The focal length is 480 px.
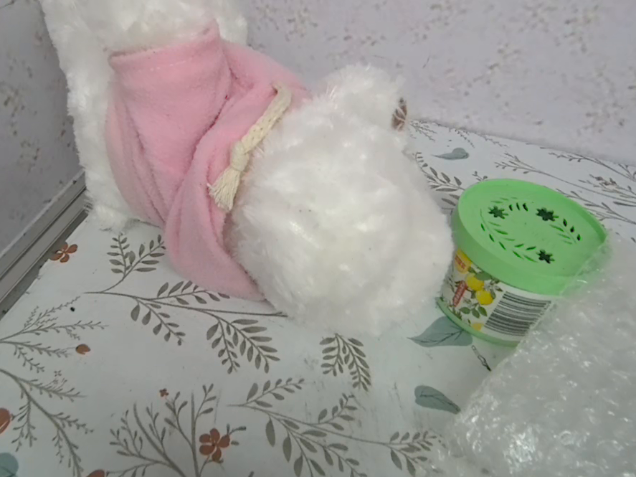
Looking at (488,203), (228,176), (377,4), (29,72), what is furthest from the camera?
(377,4)

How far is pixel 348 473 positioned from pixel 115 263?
159 mm

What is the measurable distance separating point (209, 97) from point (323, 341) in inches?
4.83

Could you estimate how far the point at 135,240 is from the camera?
27.2cm

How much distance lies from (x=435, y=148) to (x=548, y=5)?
0.125 metres

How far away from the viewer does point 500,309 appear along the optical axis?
0.234m

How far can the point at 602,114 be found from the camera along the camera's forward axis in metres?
0.420

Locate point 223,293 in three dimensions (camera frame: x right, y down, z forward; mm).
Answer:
(-52, 27, 251)

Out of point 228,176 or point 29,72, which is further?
point 29,72

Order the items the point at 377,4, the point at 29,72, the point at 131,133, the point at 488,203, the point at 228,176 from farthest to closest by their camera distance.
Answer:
the point at 377,4 > the point at 29,72 > the point at 488,203 > the point at 131,133 > the point at 228,176

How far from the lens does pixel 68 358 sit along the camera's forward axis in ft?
0.702

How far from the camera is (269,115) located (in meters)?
0.178

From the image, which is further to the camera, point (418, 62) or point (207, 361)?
point (418, 62)

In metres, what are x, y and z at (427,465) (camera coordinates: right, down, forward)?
(0.042, 0.087, 0.208)

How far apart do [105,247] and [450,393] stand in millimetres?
197

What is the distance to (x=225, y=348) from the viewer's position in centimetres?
23.0

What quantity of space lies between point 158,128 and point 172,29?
3.8 centimetres

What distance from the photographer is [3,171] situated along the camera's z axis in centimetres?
29.1

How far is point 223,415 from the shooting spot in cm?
20.8

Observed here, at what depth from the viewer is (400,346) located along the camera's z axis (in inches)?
9.69

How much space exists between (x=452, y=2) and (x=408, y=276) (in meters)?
0.279

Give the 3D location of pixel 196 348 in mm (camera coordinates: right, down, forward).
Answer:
(-61, 50, 229)

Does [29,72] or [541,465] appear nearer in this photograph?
[541,465]
